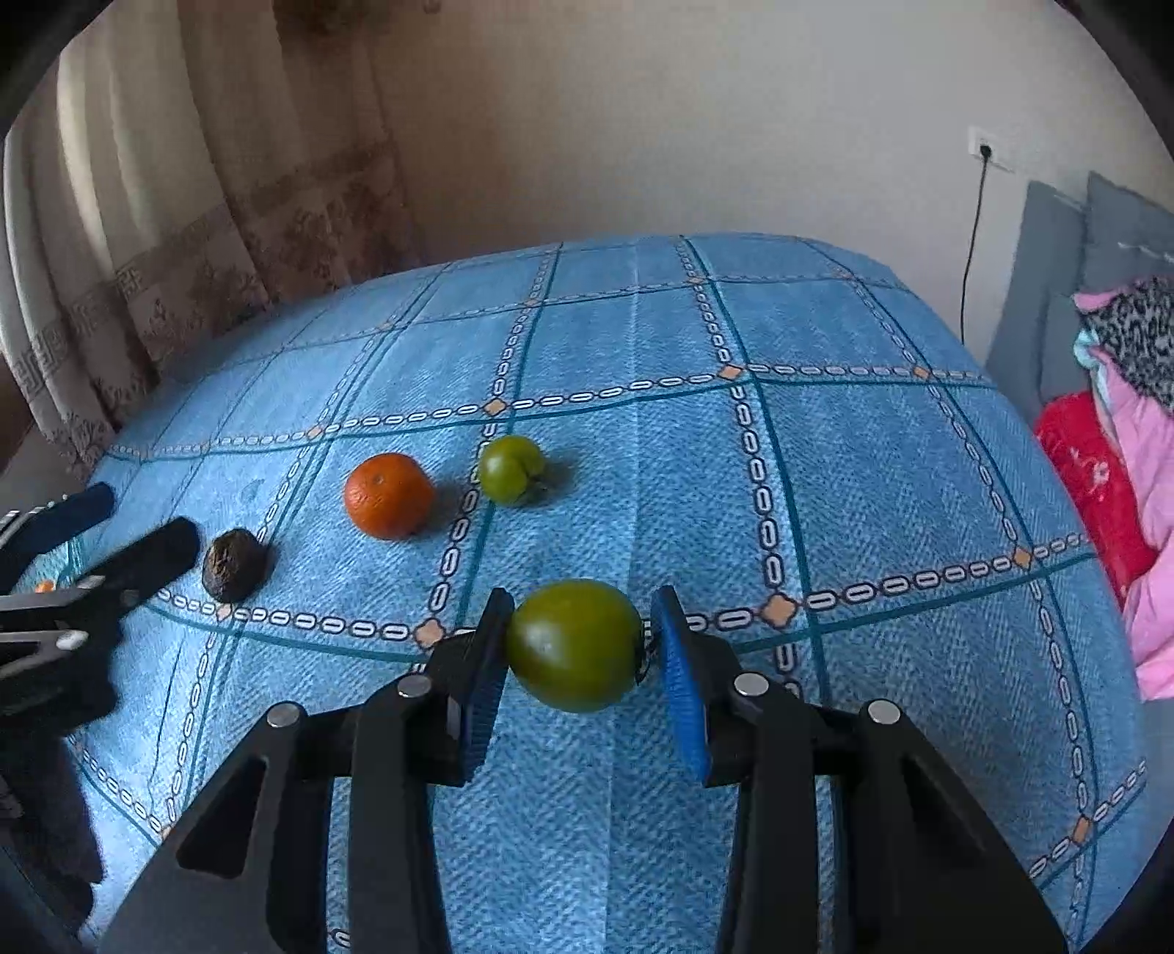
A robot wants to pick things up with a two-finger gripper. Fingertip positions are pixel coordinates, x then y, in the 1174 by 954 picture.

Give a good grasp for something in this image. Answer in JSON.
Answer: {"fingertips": [[462, 504], [571, 459]]}

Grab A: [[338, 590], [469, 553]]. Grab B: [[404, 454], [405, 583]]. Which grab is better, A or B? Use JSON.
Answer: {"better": "B", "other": "misses"}

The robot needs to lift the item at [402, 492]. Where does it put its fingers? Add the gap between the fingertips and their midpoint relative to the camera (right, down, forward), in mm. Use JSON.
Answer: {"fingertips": [[328, 551], [474, 469]], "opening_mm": 78, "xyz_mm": [-81, 12, 188]}

